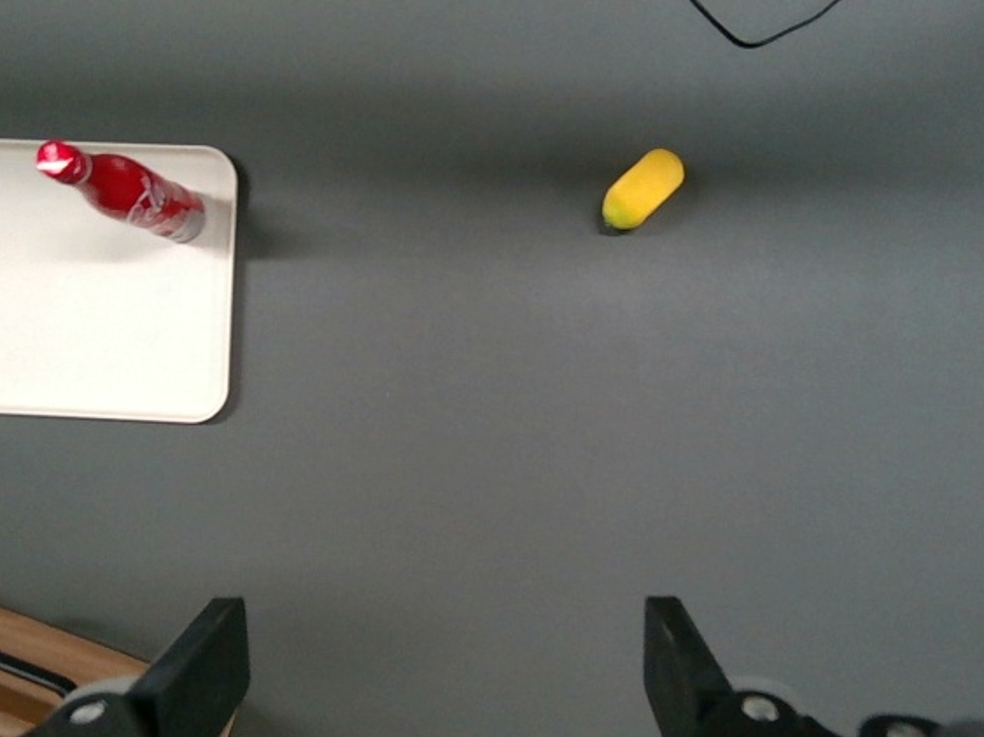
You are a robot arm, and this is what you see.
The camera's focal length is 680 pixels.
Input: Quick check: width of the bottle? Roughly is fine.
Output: approx. 5 centimetres
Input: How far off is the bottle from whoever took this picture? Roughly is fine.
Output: approx. 52 centimetres
